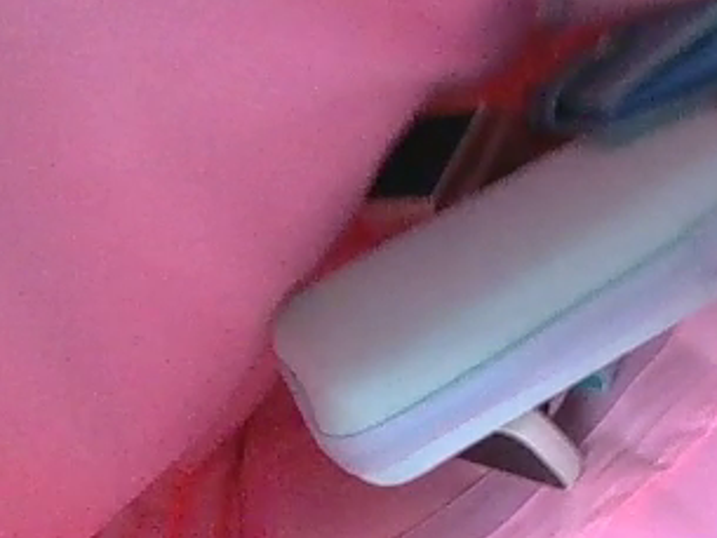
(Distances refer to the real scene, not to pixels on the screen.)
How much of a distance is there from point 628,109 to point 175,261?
0.467 feet

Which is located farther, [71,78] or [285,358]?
[285,358]

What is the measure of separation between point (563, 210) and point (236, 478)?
7.67 inches

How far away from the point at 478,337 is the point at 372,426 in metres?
0.04

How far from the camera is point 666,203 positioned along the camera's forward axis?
262mm

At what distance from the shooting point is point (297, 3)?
0.755ft

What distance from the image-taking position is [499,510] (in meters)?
0.31

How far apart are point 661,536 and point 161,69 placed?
193 millimetres

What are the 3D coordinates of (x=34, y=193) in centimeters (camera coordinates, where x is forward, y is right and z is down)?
(21.5, -7.1, -1.6)

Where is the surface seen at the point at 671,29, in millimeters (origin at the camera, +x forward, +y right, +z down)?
(279, 97, -75)

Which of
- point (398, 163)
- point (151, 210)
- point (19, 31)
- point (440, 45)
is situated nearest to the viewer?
point (19, 31)

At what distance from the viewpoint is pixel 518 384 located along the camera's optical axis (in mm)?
261

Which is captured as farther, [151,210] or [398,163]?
[398,163]

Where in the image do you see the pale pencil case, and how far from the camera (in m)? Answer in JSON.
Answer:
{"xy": [551, 290], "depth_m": 0.261}

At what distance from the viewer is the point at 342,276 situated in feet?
0.97

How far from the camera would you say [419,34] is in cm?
26.5

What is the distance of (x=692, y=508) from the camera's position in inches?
10.49

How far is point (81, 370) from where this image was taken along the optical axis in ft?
0.84

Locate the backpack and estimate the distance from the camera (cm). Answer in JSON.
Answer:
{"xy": [34, 172], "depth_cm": 21.2}
